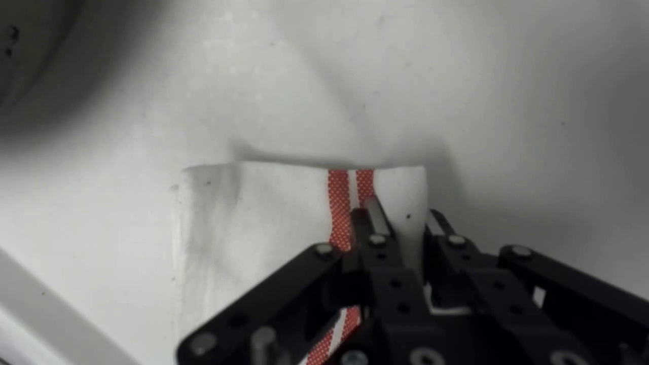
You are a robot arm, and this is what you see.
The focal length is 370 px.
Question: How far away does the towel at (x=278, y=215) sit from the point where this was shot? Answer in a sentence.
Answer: From the viewpoint of this photo, the towel at (x=278, y=215) is 18.2 cm away.

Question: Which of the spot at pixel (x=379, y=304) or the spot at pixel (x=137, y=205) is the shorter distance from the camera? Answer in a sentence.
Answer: Checking the spot at pixel (x=379, y=304) against the spot at pixel (x=137, y=205), the one with less depth is the spot at pixel (x=379, y=304).

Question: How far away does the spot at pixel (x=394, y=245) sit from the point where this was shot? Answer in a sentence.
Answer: The depth of the spot at pixel (x=394, y=245) is 12.7 cm.

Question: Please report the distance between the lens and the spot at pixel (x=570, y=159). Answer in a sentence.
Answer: Looking through the camera, the spot at pixel (x=570, y=159) is about 16.6 cm away.

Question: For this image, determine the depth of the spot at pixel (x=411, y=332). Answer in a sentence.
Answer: The spot at pixel (x=411, y=332) lies at roughly 7.8 cm from the camera.

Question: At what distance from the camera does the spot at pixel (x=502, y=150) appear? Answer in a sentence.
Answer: The estimated depth of the spot at pixel (x=502, y=150) from the camera is 16.9 cm.

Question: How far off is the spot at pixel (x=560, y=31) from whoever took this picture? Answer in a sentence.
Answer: The camera sees the spot at pixel (x=560, y=31) at a depth of 15.1 cm.

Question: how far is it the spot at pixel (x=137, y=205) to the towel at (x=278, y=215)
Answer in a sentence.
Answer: The direct distance between the spot at pixel (x=137, y=205) and the towel at (x=278, y=215) works out to 8.5 cm.

